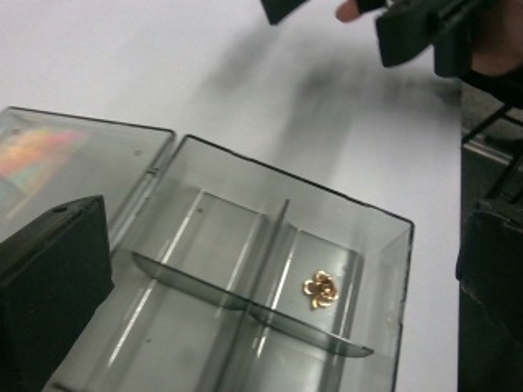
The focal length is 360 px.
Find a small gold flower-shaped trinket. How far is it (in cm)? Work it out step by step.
Pixel: (317, 288)
Edge pixels: (314, 277), (328, 305)
Size in pixels = sqrt((328 - 314)^2 + (305 - 277)^2) = 31 px
Real size ≈ 1.6 cm
Distance from the camera = focal length * real size / size in pixels = 360 * 1.6 / 31 = 18.6 cm
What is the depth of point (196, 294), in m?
0.180
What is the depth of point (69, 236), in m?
0.070
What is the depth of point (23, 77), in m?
0.244
